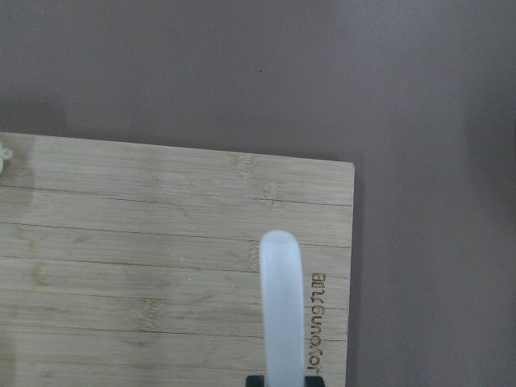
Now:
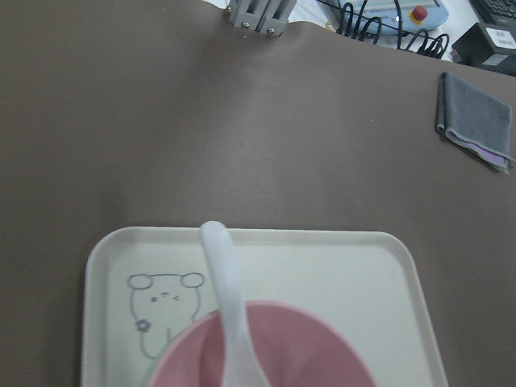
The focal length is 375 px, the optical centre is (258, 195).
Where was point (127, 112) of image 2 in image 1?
out of view
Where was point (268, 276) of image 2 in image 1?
out of view
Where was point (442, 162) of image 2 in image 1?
out of view
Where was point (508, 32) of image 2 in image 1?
out of view
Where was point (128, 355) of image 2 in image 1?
out of view
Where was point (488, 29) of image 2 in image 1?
out of view
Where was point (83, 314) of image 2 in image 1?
out of view
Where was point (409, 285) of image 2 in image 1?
out of view
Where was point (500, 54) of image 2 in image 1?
out of view
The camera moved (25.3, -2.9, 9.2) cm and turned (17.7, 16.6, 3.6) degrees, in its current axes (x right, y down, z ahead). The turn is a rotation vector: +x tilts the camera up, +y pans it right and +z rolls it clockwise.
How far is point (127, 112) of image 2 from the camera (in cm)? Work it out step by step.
Same point in image 1: out of view, so can't triangulate
Depth ~ 35.1 cm
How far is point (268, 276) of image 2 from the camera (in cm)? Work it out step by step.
Same point in image 1: out of view, so can't triangulate
Depth ~ 33.3 cm
